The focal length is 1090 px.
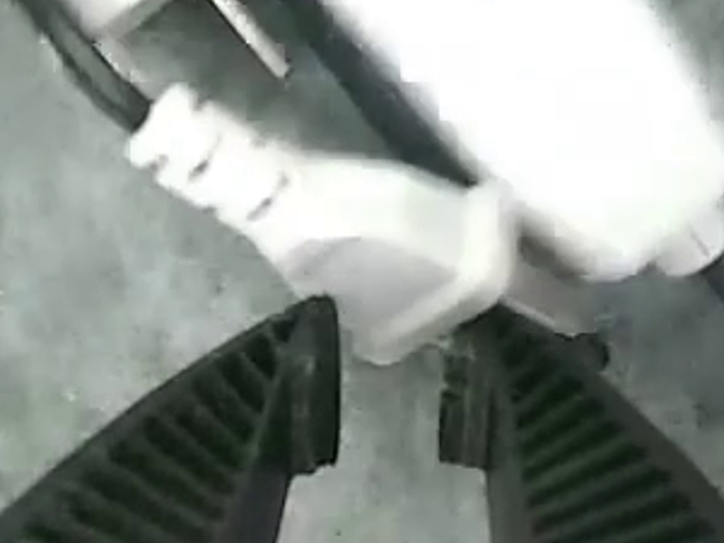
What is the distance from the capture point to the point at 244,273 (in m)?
0.141

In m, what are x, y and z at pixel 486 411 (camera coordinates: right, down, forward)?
(0.013, 0.014, 0.115)

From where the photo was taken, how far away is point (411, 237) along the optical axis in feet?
0.399

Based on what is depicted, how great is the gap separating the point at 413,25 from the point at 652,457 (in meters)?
0.051

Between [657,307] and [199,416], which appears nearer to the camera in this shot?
[199,416]

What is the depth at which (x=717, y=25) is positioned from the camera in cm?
13.2

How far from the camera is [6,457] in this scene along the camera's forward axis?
0.495 ft

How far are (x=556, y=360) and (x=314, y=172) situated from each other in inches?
1.32

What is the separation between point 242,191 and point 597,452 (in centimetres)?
4.7

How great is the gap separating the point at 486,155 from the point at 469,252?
0.43 inches

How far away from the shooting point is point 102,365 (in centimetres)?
14.6

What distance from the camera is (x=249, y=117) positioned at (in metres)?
0.136

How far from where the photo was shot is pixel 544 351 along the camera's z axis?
0.394 ft

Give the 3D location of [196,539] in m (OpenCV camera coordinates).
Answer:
(-0.014, 0.022, 0.095)

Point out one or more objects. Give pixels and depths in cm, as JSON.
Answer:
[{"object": "white plug", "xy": [351, 240], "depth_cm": 12.2}, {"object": "white adapter block", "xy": [512, 15], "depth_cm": 11.6}]

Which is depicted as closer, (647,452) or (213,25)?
(647,452)

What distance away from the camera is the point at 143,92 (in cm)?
12.4
